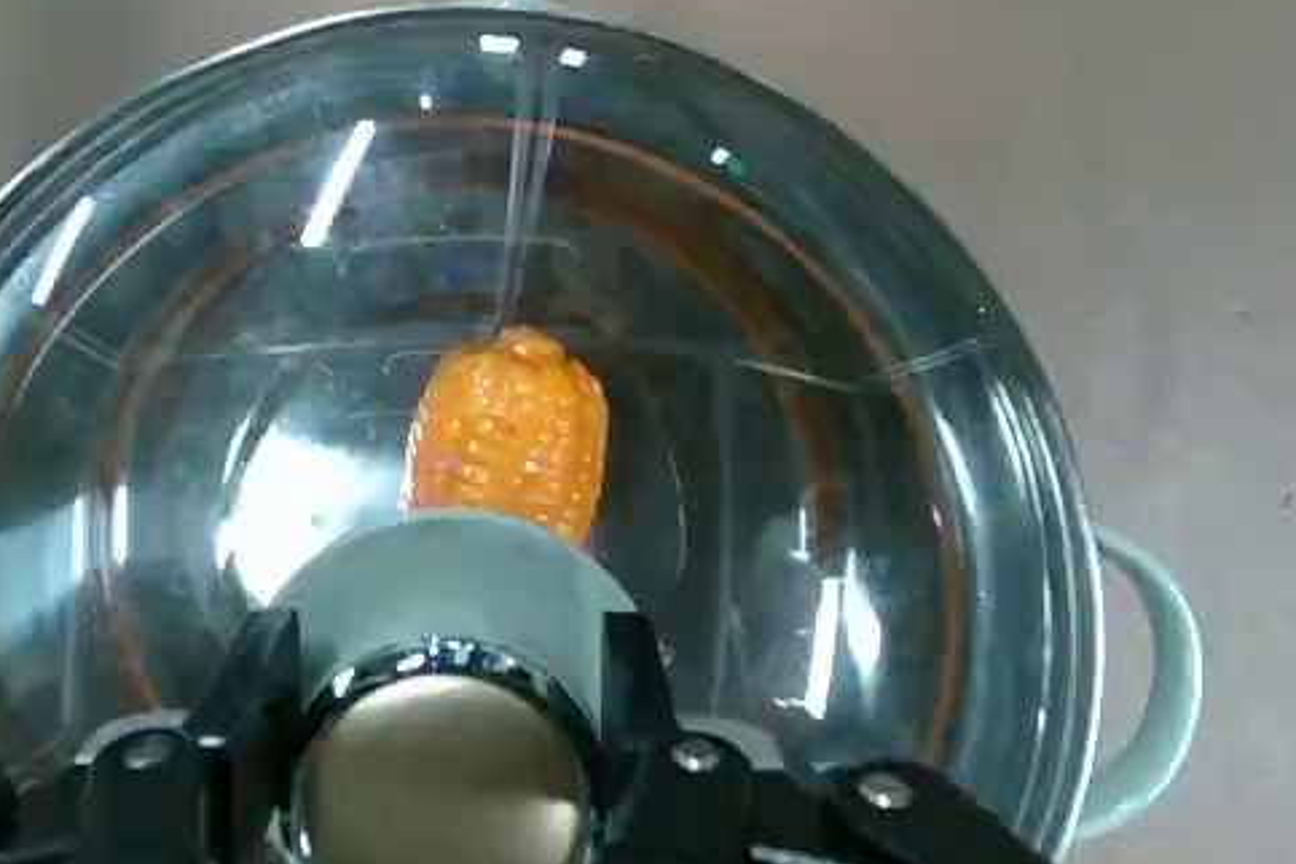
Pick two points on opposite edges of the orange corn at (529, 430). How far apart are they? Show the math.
Actual span ≈ 4.8 cm
Edges: (419, 406), (605, 448)
Span in pixels = √((605 − 419)² + (448 − 406)²) = 191 px
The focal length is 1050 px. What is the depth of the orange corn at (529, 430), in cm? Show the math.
Depth = focal length × actual span ÷ span in pixels = 1050 × 4.8 ÷ 191 = 26.4 cm
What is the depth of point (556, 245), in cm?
24.8
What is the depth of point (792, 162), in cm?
21.1
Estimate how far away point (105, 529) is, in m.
0.241
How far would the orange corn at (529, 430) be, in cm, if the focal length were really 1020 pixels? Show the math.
Depth = focal length × actual span ÷ span in pixels = 1020 × 4.8 ÷ 191 = 25.6 cm
